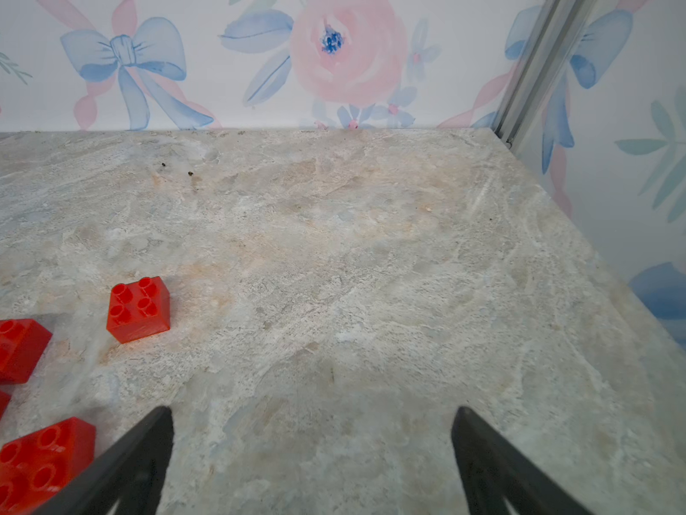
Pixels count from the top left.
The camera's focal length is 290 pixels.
[request] closer to camera: the spot at (x=324, y=192) or the spot at (x=351, y=275)?
[reply] the spot at (x=351, y=275)
[request] Please report the distance between the lens and the spot at (x=423, y=68).
[reply] 38.7 cm
[request] How far from the camera would you say the spot at (x=529, y=362) is?
[reply] 20.4 cm
[request] What's the spatial distance between the spot at (x=650, y=412) and the spot at (x=351, y=275)?
[reply] 19.8 cm
[request] How long would a straight line from the spot at (x=529, y=362) to the spot at (x=568, y=367) be?
[reply] 2.5 cm
[request] Is the spot at (x=650, y=412) nearer the camera than the spot at (x=500, y=497), or is it the reverse?
[reply] the spot at (x=500, y=497)
[request] What's the depth to the spot at (x=568, y=367)?
[reply] 20.5 cm
[request] What's the length of the vector from the spot at (x=324, y=192) to the spot at (x=500, y=497)?
[reply] 26.3 cm
